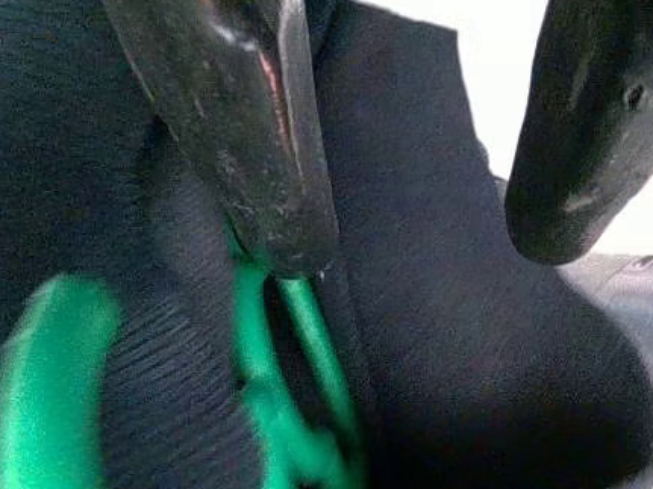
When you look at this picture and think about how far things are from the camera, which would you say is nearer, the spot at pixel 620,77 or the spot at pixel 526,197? spot at pixel 620,77
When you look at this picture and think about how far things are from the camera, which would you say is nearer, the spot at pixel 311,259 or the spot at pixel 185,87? spot at pixel 185,87
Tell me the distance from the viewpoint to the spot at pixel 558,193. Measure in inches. 3.2
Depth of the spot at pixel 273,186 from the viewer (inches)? 2.9
